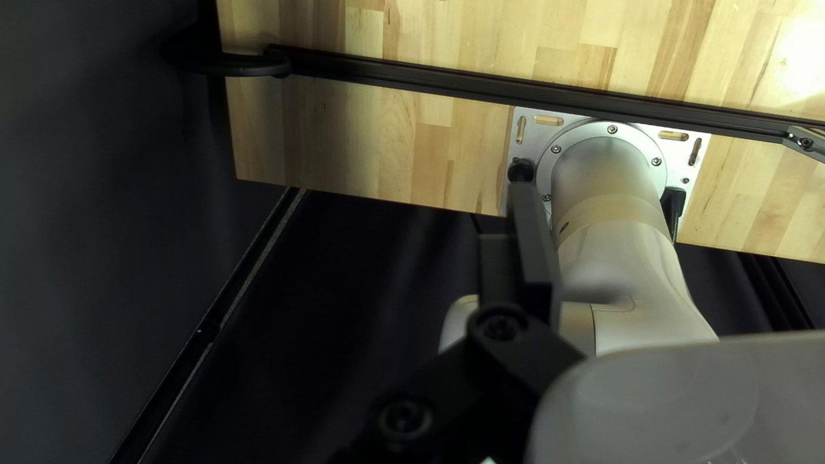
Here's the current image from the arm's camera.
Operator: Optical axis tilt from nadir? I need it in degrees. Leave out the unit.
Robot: 37
